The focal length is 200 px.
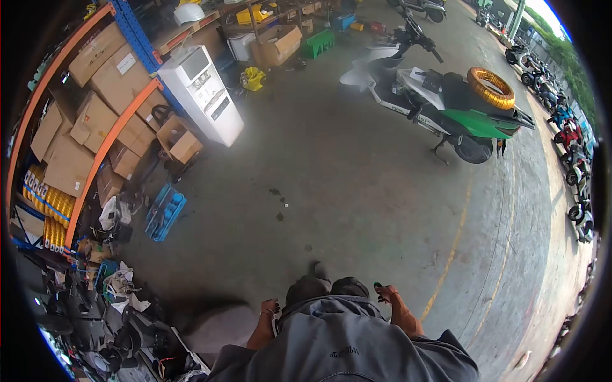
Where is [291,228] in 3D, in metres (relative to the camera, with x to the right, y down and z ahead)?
(-0.119, 0.308, 1.527)

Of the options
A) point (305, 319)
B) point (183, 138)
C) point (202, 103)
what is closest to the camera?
point (305, 319)

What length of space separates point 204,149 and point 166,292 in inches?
60.12

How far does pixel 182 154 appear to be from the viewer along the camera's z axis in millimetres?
1708

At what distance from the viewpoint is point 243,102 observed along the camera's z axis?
7.198ft

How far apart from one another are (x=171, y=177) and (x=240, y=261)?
1.199 meters

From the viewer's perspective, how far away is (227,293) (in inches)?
52.56

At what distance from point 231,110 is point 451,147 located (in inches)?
85.63

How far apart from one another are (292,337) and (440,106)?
5.576 ft

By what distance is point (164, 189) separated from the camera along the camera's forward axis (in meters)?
1.515

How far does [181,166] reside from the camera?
5.920 ft

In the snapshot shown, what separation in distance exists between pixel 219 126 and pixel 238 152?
34.4 cm

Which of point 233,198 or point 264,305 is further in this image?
point 233,198

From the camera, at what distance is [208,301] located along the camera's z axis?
128.9 centimetres

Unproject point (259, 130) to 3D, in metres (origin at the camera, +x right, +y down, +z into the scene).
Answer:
(-0.493, -0.610, 1.932)

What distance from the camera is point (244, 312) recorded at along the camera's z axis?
1187 mm

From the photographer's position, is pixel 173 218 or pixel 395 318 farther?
pixel 173 218

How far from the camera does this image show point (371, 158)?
1684 mm

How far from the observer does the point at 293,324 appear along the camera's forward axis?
0.350 m

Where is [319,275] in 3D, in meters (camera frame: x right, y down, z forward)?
(0.095, 0.641, 1.374)

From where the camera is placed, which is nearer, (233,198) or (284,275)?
(284,275)

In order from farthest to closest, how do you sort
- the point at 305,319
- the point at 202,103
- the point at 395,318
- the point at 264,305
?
the point at 202,103, the point at 264,305, the point at 395,318, the point at 305,319

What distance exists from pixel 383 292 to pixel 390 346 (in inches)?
20.00
